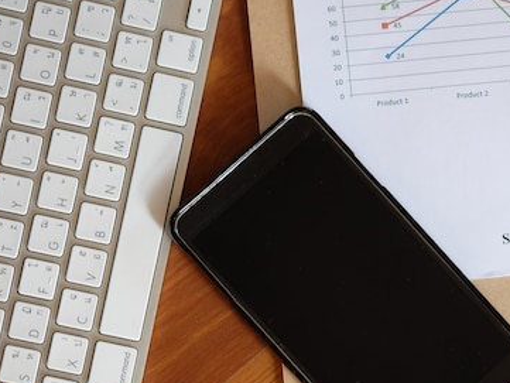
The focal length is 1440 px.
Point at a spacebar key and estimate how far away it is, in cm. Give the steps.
Location: (140, 235)
Opposite edges: (120, 337), (163, 130)
Span in pixels = sqrt((163 - 120)^2 + (337 - 130)^2) = 211 px
True span ≈ 9.1 cm
Depth = focal length * true span / span in pixels = 1440 * 9.1 / 211 = 62.1 cm
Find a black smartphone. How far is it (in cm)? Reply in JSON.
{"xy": [353, 296], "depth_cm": 61.8}
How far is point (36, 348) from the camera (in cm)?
61.4
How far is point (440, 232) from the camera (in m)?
0.63
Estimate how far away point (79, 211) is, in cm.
61.9
